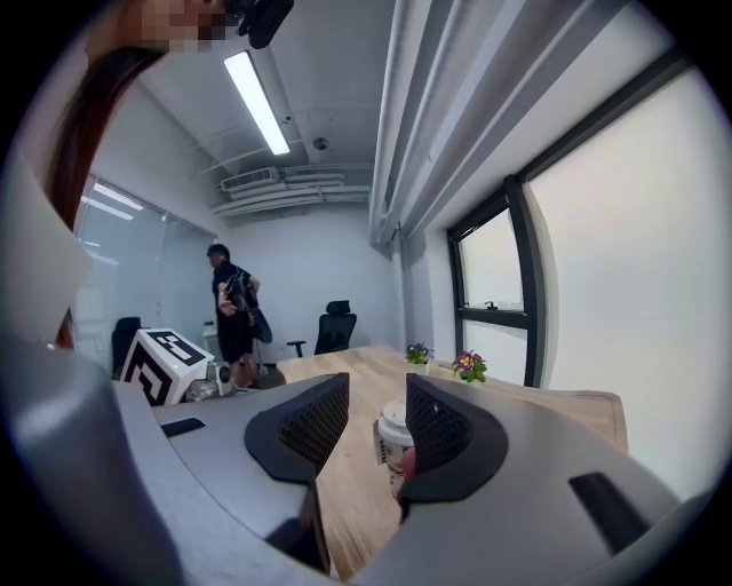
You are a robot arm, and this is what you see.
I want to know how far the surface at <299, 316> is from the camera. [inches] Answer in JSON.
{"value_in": 104.7}

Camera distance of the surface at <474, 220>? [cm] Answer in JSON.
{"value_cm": 129.7}

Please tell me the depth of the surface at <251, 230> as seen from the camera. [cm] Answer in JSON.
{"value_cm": 270.8}

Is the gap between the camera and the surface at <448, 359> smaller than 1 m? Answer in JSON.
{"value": false}

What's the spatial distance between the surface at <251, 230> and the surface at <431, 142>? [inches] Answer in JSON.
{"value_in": 127.4}

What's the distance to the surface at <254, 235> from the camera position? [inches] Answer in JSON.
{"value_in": 106.6}

